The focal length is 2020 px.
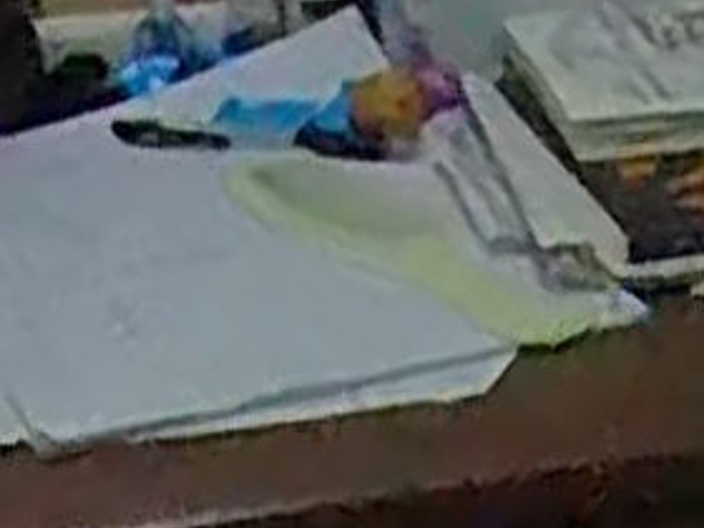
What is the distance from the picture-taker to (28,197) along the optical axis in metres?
0.83

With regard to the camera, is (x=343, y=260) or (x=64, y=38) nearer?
(x=343, y=260)

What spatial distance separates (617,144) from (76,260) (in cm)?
21.0

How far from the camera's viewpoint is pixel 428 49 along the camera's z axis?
90.2 centimetres

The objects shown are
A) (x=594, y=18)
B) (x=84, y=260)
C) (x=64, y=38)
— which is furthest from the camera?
(x=64, y=38)

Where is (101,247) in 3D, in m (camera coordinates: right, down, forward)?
(-0.095, -0.006, 0.775)

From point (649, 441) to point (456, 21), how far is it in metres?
0.27

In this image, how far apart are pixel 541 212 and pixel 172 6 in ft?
0.94

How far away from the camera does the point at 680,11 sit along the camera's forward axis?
2.840ft

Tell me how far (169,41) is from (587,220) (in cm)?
30.8

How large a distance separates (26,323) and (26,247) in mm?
75

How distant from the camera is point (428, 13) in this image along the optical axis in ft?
2.97

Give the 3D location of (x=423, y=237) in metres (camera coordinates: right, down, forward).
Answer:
(0.027, -0.010, 0.755)

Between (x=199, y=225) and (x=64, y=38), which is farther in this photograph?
(x=64, y=38)

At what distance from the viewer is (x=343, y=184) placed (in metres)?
0.81

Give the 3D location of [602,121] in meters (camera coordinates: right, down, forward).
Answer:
(0.097, -0.055, 0.776)

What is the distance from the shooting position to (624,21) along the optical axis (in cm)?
86.0

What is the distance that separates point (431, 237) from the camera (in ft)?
2.47

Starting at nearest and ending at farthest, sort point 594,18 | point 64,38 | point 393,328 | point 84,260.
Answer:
point 393,328 < point 84,260 < point 594,18 < point 64,38

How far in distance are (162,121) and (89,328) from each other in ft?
0.66

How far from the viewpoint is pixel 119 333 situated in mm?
705

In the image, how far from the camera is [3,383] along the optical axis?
0.67 meters

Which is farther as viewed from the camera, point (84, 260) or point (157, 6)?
point (157, 6)
